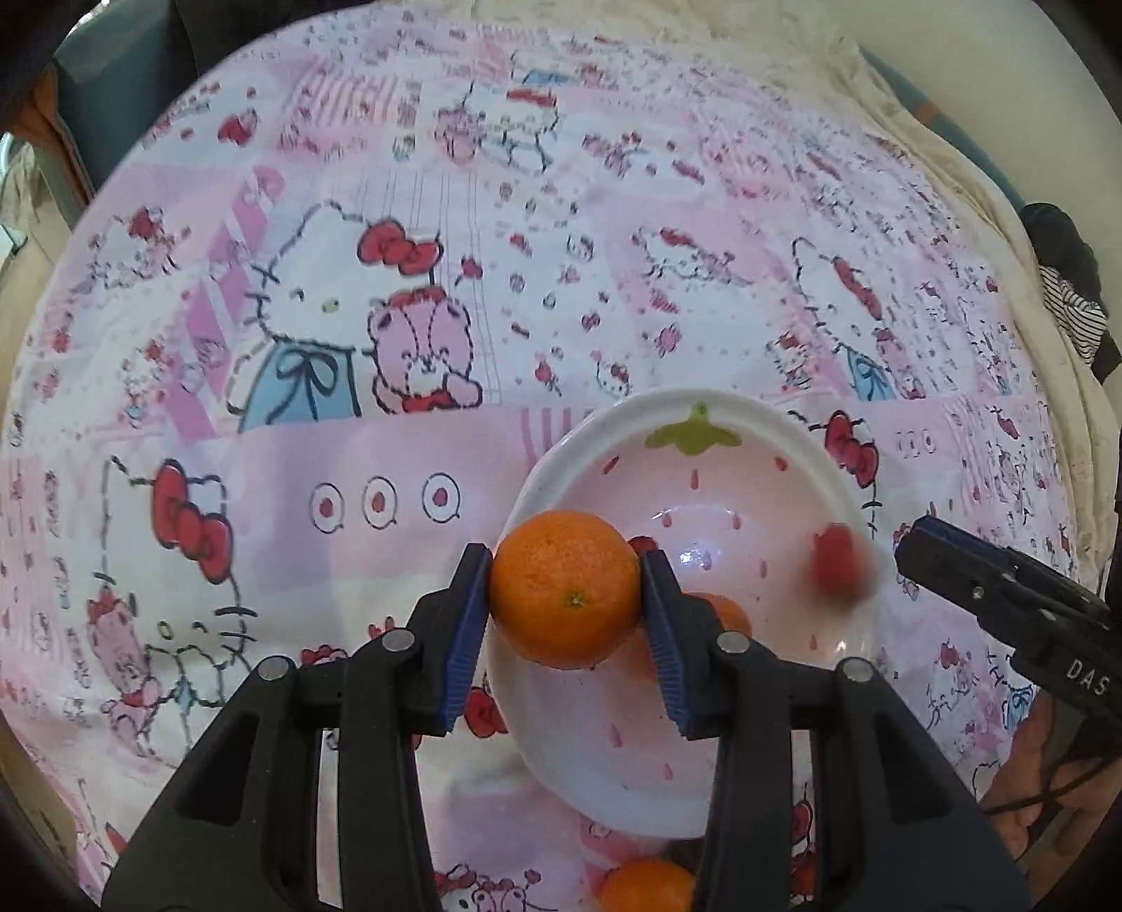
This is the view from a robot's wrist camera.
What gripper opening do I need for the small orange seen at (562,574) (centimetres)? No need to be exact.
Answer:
4cm
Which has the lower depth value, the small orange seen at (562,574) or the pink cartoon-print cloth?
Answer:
the small orange
